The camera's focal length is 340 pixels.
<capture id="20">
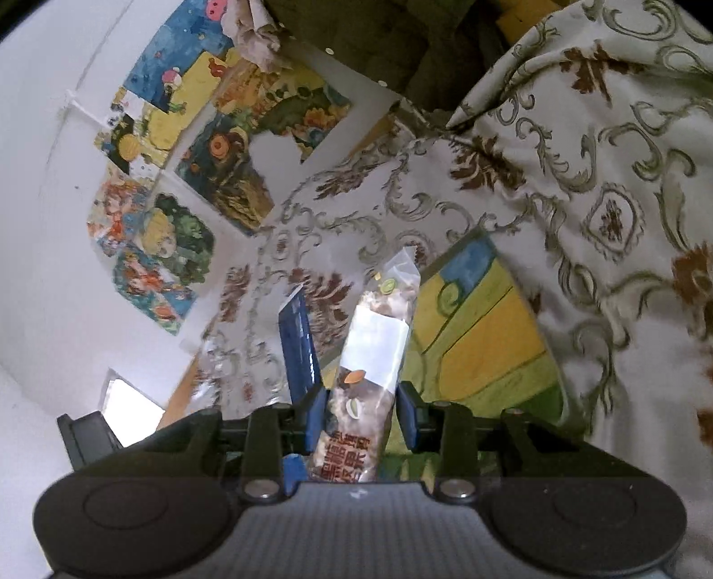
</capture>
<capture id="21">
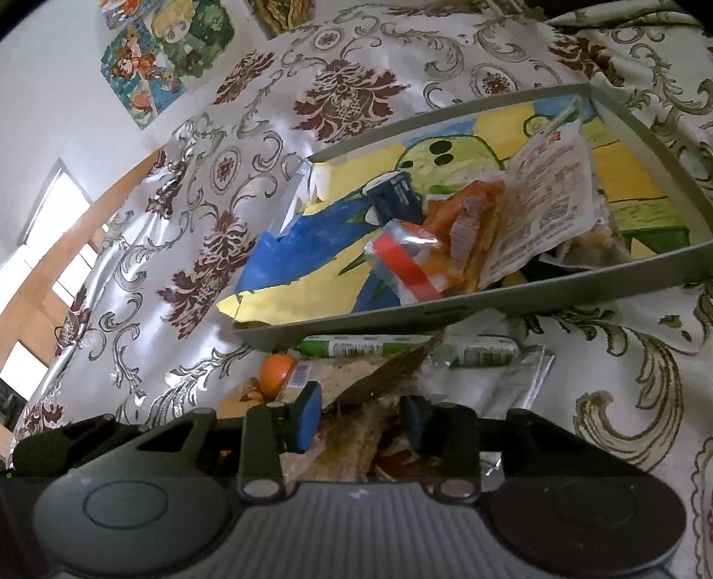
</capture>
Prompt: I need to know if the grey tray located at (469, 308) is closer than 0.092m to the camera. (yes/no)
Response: No.

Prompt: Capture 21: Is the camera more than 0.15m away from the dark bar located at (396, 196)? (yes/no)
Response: Yes.

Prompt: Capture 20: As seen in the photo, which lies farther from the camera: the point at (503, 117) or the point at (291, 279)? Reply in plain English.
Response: The point at (291, 279) is the farther one.

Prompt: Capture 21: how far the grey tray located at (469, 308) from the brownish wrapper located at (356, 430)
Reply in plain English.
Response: Approximately 0.087m.

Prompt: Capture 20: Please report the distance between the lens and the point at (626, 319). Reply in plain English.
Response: Around 0.164m.

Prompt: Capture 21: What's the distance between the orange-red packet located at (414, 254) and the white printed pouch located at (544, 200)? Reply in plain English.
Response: Looks like 0.086m.

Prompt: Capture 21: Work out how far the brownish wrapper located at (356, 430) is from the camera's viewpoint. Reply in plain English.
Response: The camera is 0.154m from the brownish wrapper located at (356, 430).

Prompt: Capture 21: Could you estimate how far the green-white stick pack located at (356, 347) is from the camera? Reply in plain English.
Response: The depth is 0.198m.

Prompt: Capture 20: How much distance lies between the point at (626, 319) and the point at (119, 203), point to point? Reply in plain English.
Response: Around 1.358m, point to point.

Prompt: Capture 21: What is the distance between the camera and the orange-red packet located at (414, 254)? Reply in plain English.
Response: 0.199m, roughly.

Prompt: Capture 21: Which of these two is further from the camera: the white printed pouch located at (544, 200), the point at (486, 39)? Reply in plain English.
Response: The point at (486, 39), I'd say.

